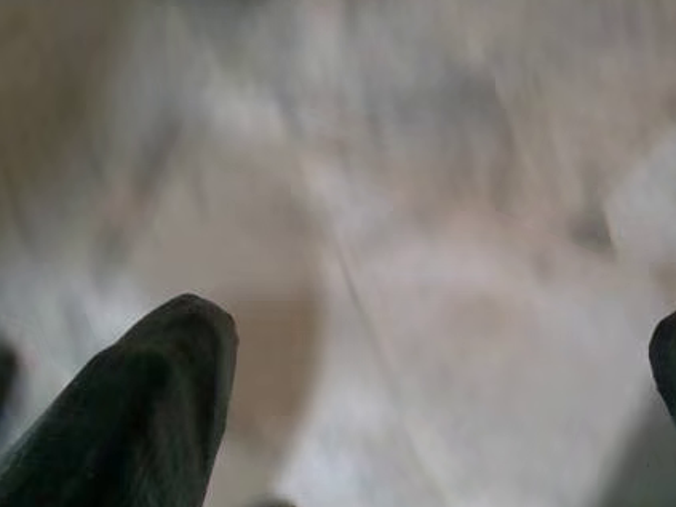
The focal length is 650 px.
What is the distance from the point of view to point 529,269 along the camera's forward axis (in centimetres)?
71.5

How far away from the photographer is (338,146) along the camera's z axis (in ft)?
2.315

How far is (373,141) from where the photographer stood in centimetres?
71.0

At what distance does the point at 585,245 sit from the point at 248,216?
0.381 metres

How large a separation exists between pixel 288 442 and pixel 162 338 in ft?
2.013

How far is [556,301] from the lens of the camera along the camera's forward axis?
2.344ft

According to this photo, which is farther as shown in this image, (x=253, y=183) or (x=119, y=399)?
(x=253, y=183)

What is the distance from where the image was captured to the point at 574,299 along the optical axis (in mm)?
719

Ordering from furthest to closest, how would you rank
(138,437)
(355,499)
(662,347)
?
1. (355,499)
2. (662,347)
3. (138,437)

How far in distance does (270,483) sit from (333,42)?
0.470 meters

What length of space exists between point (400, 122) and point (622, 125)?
0.923 feet

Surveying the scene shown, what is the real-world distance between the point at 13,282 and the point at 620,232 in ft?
2.150

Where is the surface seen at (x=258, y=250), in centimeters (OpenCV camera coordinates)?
(-8.1, -0.2, 68.5)

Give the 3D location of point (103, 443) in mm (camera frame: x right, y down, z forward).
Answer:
(-22, 18, 63)

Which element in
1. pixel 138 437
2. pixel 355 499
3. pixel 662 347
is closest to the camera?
pixel 138 437

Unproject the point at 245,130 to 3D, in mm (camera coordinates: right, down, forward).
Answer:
(-95, -128, 699)

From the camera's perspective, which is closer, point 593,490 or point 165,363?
point 165,363

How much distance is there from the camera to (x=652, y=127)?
0.779 m

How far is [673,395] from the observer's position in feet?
0.300

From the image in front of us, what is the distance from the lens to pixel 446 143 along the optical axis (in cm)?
72.0

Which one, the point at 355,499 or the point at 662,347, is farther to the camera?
the point at 355,499

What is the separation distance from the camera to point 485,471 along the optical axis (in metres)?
0.684

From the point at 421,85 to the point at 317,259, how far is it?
226 mm
